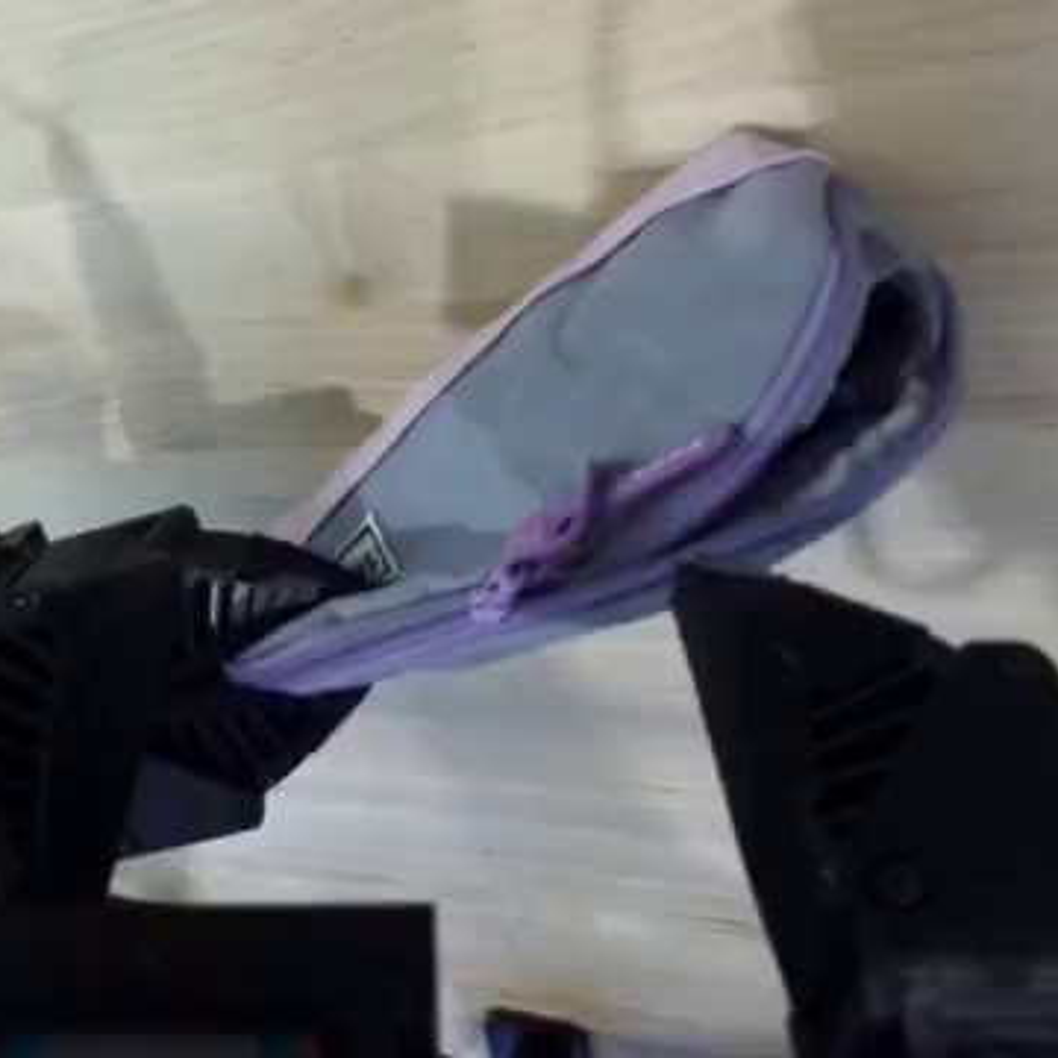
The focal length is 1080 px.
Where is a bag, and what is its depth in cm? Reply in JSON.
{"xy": [677, 415], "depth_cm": 22.4}
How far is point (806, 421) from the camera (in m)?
0.211
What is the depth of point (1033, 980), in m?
0.098
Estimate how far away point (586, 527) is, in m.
0.225
